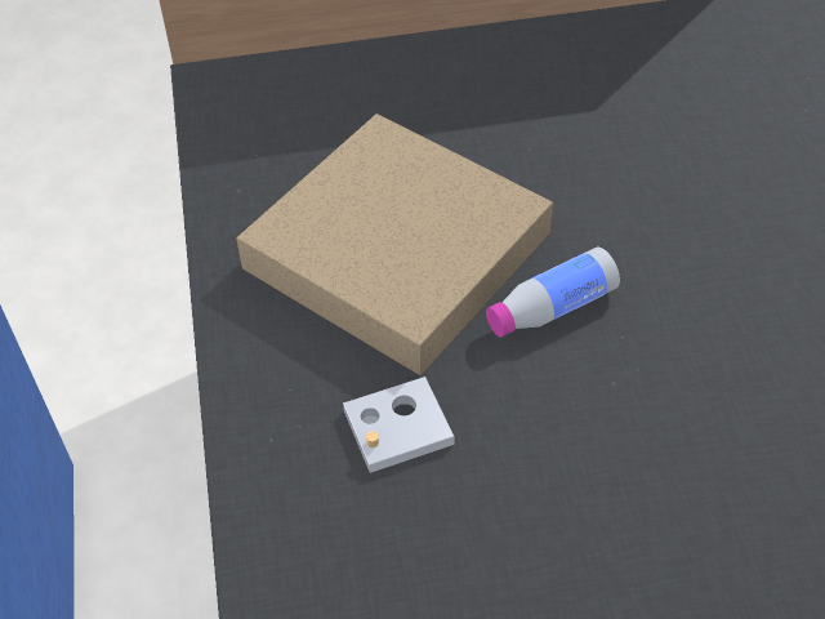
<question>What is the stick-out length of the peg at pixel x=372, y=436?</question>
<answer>Around 1.0 cm.</answer>
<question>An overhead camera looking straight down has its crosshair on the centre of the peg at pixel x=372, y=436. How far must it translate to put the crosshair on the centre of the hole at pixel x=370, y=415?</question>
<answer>Around 2.8 cm.</answer>
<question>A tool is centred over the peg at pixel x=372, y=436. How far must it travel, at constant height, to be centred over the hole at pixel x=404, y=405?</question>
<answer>Around 4.7 cm.</answer>
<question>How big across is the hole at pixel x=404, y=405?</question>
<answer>Around 2.2 cm.</answer>
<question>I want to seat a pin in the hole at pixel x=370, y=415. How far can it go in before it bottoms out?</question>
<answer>Around 1.2 cm.</answer>
